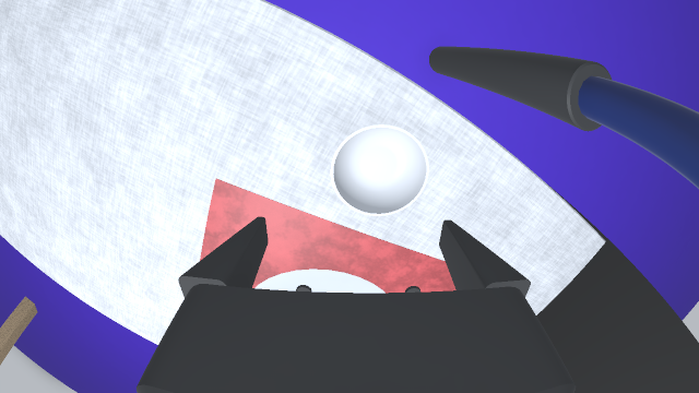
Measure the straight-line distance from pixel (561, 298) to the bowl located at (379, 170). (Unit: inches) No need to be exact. 23 in.
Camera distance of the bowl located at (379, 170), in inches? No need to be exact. 14 in.
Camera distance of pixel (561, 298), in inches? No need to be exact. 22 in.
